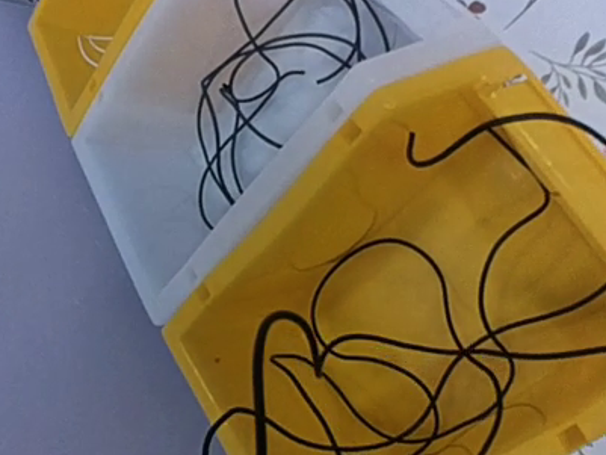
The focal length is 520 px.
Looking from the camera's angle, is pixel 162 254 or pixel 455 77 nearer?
pixel 455 77

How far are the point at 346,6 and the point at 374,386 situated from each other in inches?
7.37

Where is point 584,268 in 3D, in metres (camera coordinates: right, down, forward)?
(0.113, 0.016, 0.185)

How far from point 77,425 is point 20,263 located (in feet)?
0.40

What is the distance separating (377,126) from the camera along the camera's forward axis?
158mm

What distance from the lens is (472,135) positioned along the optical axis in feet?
0.65

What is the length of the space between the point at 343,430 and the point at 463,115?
15.4cm

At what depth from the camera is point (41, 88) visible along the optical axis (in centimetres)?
45.3

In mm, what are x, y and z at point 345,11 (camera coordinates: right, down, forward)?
(22, -108, 243)

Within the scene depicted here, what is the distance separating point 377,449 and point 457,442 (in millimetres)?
47

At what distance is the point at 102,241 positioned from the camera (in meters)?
0.39

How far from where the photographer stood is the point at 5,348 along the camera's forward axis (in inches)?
10.88

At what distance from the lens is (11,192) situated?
352 millimetres

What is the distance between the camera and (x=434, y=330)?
22.4 cm

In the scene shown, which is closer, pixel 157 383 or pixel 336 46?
pixel 336 46

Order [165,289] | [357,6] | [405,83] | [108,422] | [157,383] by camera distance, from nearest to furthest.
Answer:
[405,83] < [165,289] < [357,6] < [108,422] < [157,383]

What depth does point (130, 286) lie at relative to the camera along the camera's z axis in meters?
0.38

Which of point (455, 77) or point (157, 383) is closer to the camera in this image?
point (455, 77)

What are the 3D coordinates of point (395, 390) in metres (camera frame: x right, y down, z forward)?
(0.044, 0.077, 0.234)

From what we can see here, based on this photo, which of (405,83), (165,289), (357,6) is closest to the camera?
(405,83)

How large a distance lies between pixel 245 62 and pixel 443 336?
0.17 meters

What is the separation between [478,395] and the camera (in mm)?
210

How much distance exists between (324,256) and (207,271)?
54 mm
